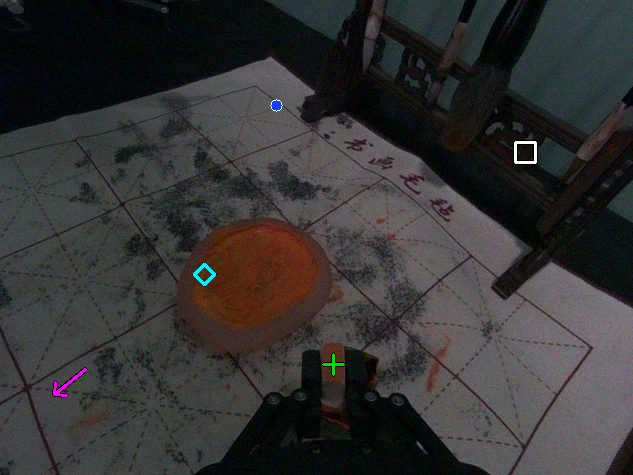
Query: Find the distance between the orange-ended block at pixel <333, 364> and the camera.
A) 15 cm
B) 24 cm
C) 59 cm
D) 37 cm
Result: A
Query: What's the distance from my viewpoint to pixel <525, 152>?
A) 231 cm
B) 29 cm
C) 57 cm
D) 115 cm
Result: B
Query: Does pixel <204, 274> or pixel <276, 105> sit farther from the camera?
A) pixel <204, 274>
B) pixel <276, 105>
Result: B
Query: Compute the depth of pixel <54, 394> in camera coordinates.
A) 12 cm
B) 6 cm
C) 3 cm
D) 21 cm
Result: D
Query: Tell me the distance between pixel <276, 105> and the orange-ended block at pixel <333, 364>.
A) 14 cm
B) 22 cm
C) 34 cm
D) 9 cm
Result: C
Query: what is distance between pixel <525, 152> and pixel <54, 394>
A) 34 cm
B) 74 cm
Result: A
